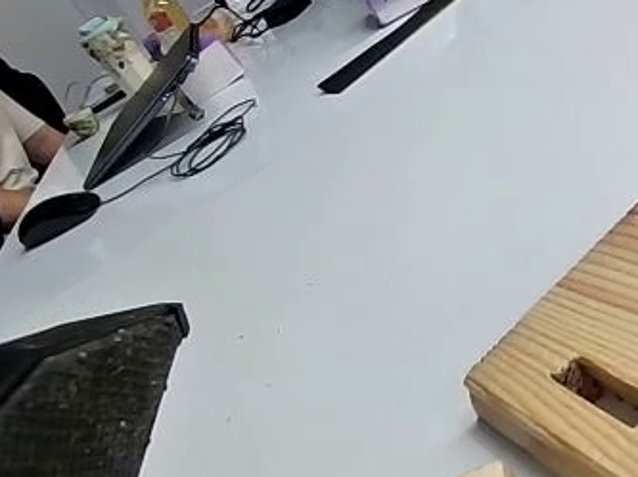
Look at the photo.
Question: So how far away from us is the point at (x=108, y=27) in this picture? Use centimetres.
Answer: 110.0 centimeters

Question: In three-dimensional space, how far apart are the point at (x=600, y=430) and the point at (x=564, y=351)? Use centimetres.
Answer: 3.5 centimeters

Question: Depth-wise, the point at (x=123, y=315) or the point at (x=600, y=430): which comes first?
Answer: the point at (x=123, y=315)

